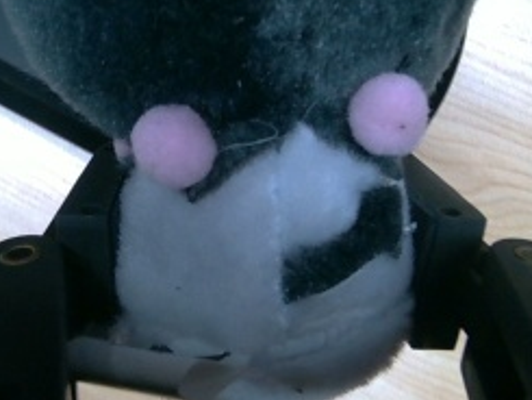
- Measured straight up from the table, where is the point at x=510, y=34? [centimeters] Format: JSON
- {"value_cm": 0.0}
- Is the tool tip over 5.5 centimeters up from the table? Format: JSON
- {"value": true}
